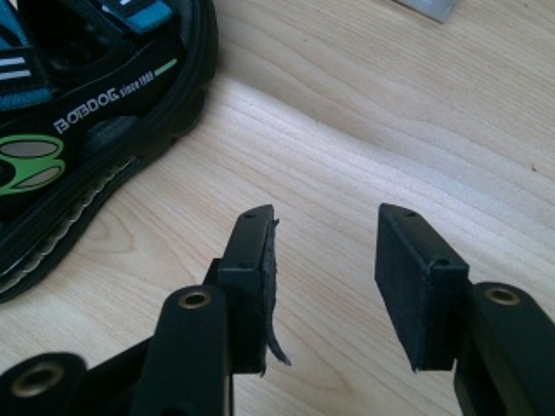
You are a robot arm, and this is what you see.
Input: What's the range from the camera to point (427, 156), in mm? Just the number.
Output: 180
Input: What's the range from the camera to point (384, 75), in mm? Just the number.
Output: 192
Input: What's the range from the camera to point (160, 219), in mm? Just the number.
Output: 182
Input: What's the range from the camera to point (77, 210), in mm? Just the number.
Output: 171
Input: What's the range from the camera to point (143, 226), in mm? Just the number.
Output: 182
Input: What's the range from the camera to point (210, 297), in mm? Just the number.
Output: 71
